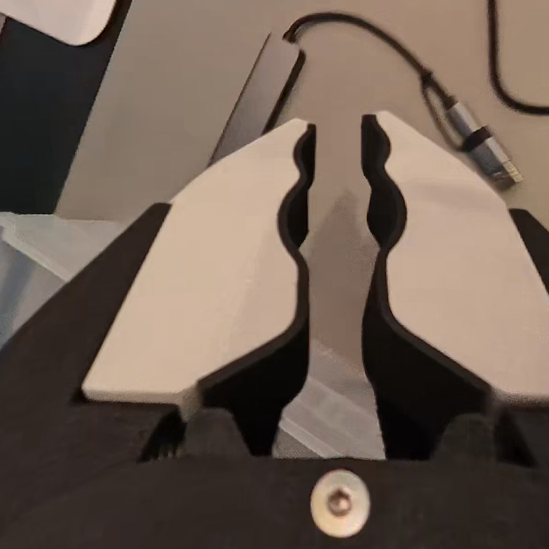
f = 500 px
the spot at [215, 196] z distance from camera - 98 mm
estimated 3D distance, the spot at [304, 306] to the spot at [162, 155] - 292 mm
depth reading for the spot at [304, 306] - 78 mm
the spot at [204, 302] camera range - 80 mm
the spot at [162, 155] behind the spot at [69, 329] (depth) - 265 mm
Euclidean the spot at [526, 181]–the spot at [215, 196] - 204 mm
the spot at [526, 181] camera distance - 239 mm
